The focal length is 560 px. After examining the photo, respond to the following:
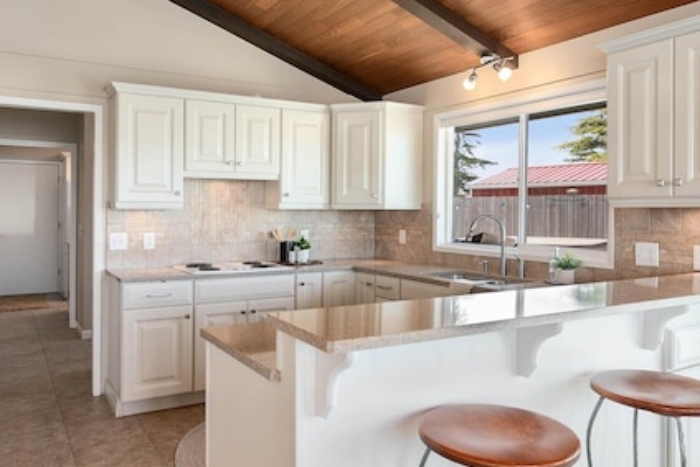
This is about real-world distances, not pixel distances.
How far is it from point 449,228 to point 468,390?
2812mm

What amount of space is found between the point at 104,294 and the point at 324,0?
258 cm

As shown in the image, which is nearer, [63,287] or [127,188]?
[127,188]

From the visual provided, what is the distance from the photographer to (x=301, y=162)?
4.43 meters

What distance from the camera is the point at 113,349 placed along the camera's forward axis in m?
3.85

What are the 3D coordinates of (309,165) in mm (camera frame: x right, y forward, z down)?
(-327, 4473, -544)

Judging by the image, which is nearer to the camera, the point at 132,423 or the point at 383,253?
the point at 132,423

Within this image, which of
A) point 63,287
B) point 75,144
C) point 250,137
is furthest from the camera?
point 63,287

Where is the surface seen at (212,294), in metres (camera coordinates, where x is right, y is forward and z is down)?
(-0.94, 3.82, 0.41)

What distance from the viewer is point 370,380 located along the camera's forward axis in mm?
1613

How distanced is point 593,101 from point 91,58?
3405 millimetres

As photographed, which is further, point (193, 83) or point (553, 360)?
point (193, 83)

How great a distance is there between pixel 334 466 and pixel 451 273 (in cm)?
256

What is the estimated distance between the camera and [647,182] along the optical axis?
107 inches

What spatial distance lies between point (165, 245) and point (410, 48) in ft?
7.65

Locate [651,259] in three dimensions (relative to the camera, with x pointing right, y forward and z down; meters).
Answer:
(1.61, 3.06, 0.14)

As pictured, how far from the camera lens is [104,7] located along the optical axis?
157 inches

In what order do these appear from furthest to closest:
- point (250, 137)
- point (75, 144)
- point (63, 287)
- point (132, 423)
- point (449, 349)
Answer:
point (63, 287)
point (75, 144)
point (250, 137)
point (132, 423)
point (449, 349)

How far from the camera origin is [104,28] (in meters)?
4.00

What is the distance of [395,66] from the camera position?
441 centimetres

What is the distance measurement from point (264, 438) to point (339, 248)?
3325mm

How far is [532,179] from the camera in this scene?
3.87 m

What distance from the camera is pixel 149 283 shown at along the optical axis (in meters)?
3.61
